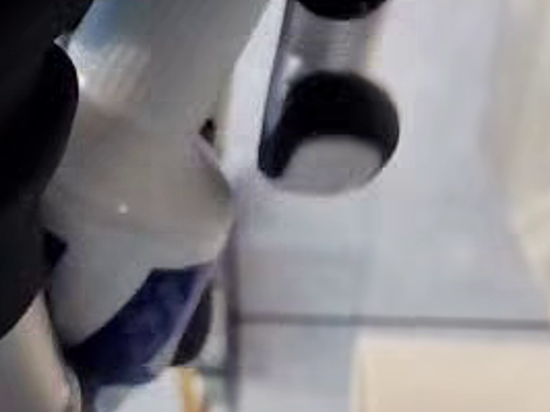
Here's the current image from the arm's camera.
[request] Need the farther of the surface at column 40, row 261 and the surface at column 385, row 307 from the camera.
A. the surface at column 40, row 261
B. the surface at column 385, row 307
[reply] B
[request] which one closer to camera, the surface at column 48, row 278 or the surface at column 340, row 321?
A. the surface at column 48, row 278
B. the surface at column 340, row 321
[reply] A
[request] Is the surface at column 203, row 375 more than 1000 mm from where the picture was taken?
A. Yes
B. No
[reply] B
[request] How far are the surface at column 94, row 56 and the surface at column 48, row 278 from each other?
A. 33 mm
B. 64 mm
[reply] A
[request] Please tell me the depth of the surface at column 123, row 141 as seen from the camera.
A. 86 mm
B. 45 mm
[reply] A
